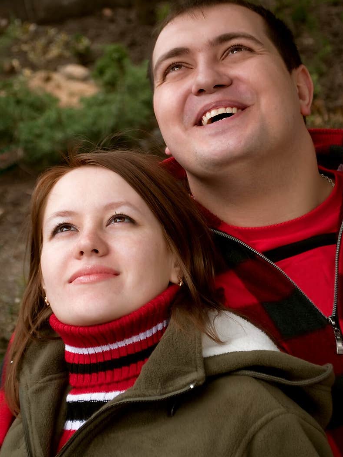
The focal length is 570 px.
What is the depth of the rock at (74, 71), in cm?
710.5
